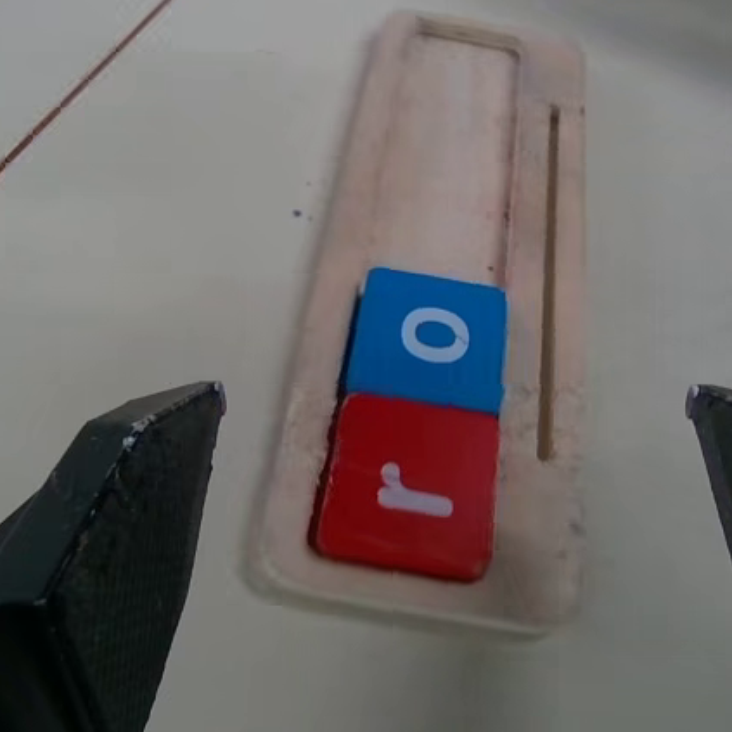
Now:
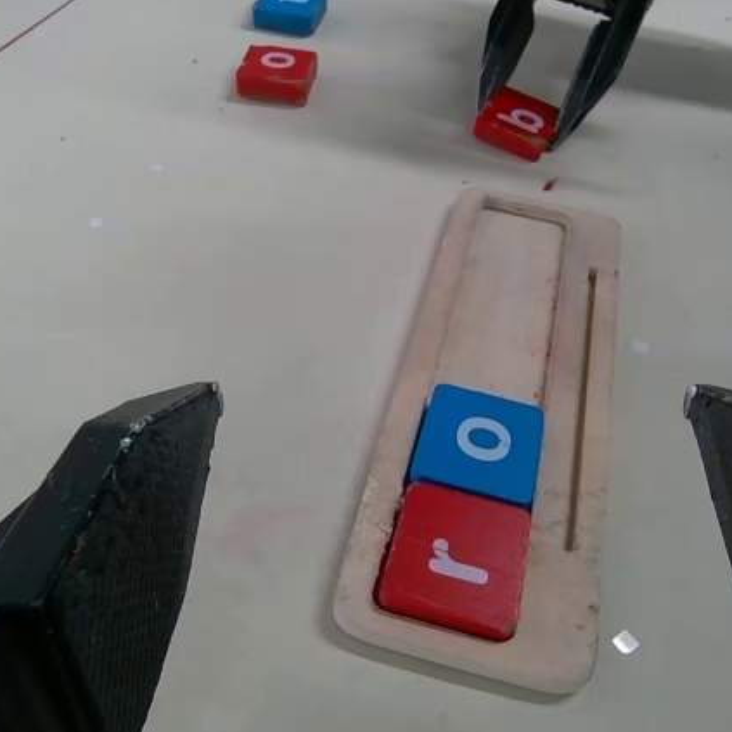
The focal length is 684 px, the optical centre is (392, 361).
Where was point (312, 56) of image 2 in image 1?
out of view
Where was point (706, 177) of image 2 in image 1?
out of view
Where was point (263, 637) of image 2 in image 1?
out of view
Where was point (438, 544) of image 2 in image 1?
moved
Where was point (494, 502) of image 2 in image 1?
moved
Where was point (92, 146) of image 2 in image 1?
out of view
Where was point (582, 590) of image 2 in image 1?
moved
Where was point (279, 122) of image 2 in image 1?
out of view
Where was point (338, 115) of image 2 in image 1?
out of view
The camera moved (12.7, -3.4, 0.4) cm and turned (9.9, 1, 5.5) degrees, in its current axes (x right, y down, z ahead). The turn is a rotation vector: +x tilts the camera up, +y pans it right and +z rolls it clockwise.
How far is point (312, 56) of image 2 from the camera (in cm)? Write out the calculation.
Same point in image 1: out of view, so can't triangulate
Estimated depth ≈ 30.1 cm
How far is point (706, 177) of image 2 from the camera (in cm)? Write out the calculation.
Same point in image 1: out of view, so can't triangulate
Estimated depth ≈ 28.3 cm
